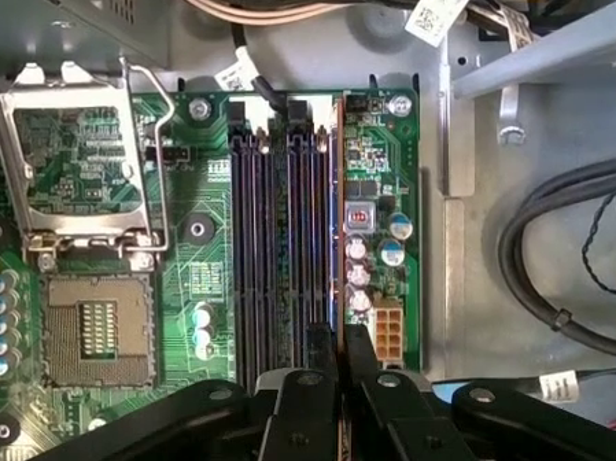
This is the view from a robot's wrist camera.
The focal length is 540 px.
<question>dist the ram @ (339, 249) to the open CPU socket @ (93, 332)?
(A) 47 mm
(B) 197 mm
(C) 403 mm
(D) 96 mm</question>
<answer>D</answer>
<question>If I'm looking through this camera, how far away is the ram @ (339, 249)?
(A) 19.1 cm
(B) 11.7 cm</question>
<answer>A</answer>
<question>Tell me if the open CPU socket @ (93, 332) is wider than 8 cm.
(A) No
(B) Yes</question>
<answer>A</answer>
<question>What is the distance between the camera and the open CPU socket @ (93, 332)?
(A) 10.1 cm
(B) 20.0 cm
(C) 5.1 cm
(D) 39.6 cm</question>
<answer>B</answer>
